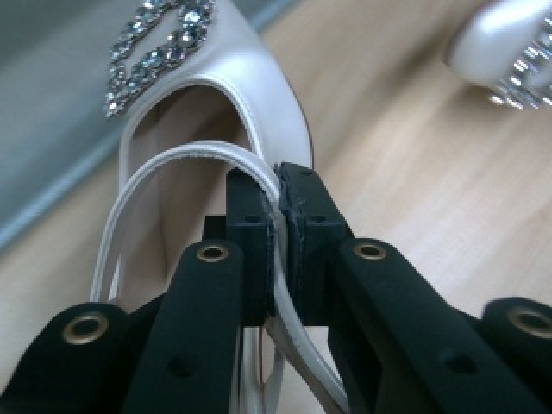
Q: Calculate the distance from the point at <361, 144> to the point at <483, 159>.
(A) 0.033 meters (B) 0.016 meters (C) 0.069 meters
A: (C) 0.069 meters
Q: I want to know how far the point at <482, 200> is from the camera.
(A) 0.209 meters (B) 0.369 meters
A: (A) 0.209 meters
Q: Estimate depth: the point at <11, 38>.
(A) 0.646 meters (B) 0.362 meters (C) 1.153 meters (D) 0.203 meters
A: (D) 0.203 meters
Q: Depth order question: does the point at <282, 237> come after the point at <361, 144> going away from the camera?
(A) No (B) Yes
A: (A) No
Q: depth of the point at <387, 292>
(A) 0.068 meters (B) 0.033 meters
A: (A) 0.068 meters
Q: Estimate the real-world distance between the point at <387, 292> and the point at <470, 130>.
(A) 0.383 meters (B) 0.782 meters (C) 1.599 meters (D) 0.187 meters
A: (D) 0.187 meters
